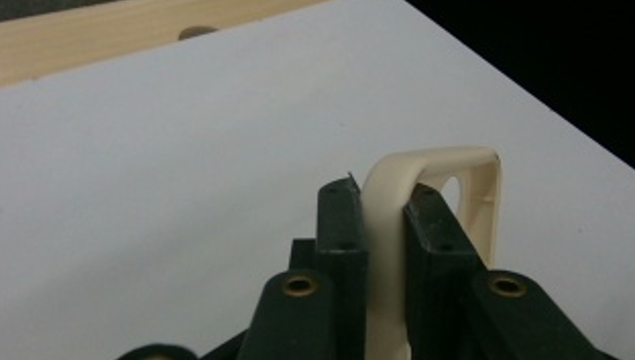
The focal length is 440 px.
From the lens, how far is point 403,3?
51.7 cm

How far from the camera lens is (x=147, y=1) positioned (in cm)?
43.8

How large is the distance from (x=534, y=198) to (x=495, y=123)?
0.286 feet

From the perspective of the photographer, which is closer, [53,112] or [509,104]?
[53,112]

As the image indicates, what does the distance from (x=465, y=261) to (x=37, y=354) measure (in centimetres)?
22.1

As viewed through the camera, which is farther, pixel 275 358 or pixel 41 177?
pixel 41 177

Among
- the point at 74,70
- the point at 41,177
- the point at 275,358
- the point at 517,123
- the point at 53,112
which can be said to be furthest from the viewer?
the point at 517,123

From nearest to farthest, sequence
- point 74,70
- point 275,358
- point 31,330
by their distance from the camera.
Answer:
point 275,358
point 31,330
point 74,70

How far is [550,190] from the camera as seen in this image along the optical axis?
371 millimetres

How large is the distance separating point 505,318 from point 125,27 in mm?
426

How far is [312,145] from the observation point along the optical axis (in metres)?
0.343

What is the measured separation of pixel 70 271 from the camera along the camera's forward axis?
24.1 cm

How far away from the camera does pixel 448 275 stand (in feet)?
0.247

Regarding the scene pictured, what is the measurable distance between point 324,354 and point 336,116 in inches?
12.72

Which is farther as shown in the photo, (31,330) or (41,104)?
(41,104)

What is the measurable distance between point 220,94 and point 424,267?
0.304m

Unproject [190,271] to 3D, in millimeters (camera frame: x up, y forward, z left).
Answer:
(-53, 257, 73)

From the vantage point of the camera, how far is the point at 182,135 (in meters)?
0.319

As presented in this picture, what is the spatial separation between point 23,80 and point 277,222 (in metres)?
0.222

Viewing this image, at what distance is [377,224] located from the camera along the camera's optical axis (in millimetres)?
97

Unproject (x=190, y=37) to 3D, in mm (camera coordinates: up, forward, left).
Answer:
(132, 418, 117)

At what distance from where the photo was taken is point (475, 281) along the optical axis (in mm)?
71

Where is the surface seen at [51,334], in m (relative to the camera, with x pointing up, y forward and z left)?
(-0.076, 0.220, 0.130)
